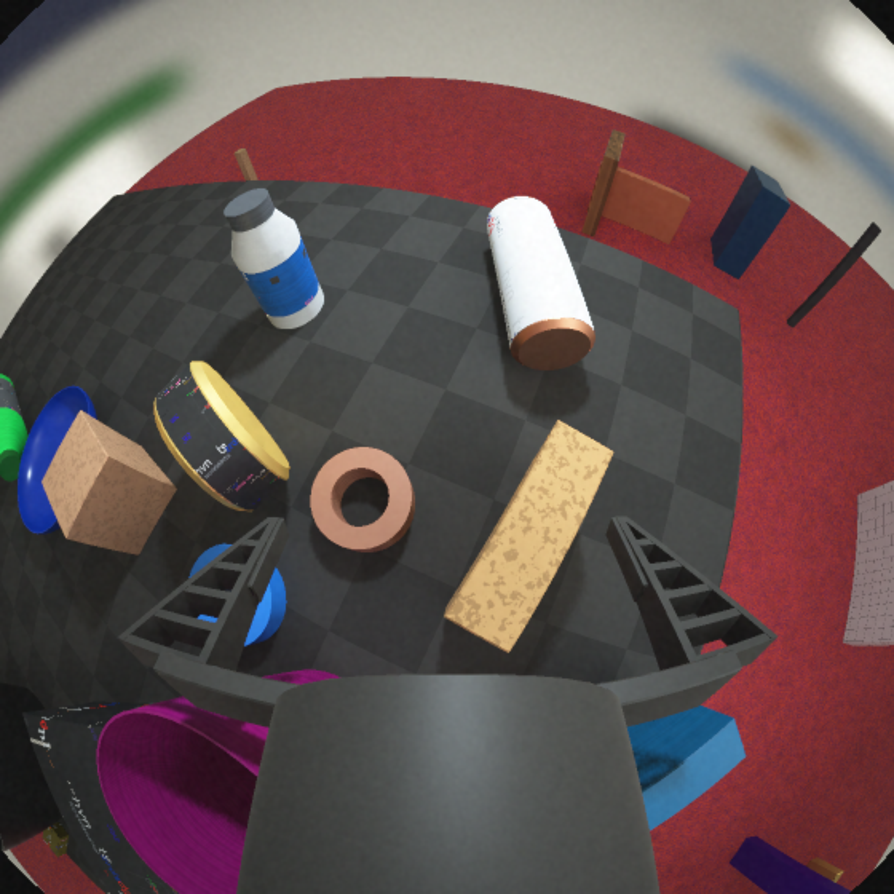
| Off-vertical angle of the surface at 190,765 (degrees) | 4° |
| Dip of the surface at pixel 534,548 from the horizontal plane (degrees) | 0° |
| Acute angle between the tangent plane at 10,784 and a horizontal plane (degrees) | 84° |
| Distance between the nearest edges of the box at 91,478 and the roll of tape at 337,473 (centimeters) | 11.5 centimetres |
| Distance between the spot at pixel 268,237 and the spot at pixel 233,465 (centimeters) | 14.0 centimetres |
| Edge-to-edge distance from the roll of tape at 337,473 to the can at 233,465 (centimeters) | 1.4 centimetres |
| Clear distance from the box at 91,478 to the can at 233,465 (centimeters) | 4.5 centimetres |
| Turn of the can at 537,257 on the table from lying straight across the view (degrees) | 87° |
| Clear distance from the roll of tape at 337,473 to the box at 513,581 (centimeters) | 4.1 centimetres |
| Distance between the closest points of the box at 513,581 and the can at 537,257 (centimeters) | 6.1 centimetres |
